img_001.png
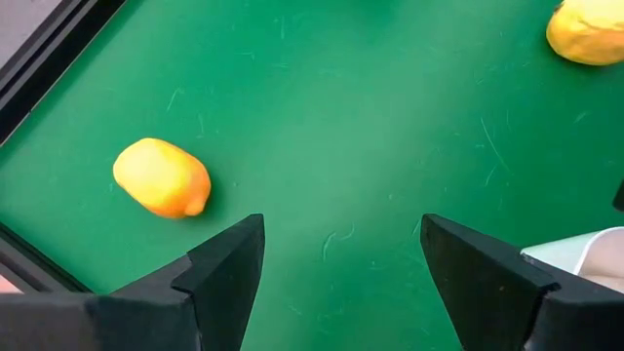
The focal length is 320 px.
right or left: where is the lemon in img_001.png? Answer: left
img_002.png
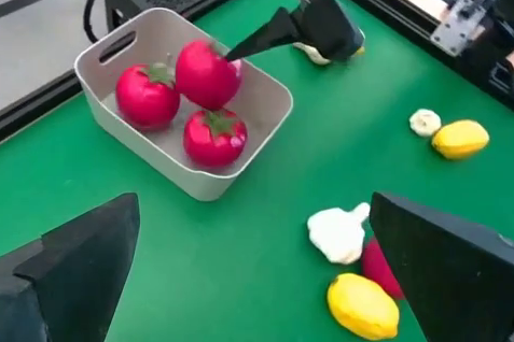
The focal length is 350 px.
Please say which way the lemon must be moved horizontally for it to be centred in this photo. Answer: left
